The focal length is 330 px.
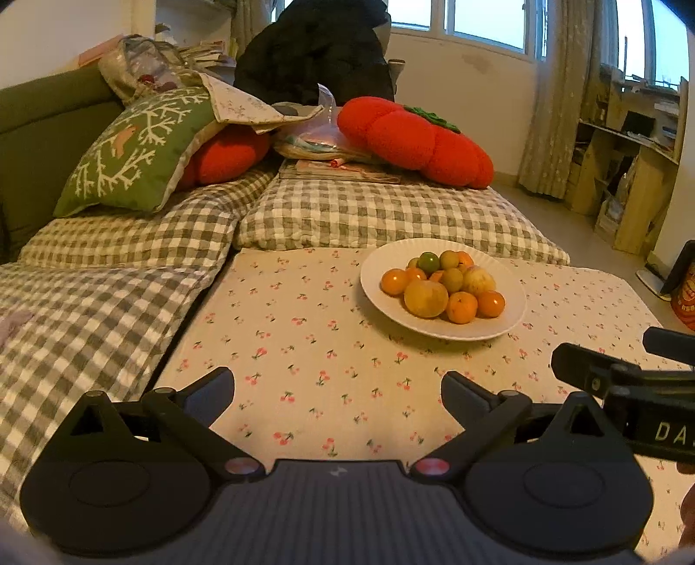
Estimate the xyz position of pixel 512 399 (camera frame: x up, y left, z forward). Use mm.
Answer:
(-31, -54, 86)

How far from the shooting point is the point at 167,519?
4.0cm

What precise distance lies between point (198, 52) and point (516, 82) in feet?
6.96

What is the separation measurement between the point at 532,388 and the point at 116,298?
1.565 ft

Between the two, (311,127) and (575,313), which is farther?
(311,127)

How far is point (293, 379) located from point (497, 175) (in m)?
2.51

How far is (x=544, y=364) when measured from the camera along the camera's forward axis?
32.5 cm

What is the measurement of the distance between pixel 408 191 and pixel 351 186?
4.09 inches

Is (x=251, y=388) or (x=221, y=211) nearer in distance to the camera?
(x=251, y=388)

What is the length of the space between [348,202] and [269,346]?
0.921ft

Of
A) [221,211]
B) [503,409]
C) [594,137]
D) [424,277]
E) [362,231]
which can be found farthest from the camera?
[594,137]

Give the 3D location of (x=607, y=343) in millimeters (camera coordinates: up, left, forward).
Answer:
(-68, -399, 350)

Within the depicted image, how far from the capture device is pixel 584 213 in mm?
1871

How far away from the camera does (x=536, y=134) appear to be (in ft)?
5.92

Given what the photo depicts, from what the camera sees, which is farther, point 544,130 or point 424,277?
point 544,130

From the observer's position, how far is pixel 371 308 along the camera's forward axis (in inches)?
15.94

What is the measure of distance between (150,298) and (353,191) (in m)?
0.37

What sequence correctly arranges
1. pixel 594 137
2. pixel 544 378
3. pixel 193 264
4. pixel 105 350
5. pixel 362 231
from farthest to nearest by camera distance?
1. pixel 594 137
2. pixel 362 231
3. pixel 193 264
4. pixel 544 378
5. pixel 105 350

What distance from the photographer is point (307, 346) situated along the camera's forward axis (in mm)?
352

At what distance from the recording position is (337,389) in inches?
12.04

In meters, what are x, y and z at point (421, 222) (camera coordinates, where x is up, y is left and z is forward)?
(0.123, -0.137, 0.508)

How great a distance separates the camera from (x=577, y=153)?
5.630ft

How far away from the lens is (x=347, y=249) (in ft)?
1.68
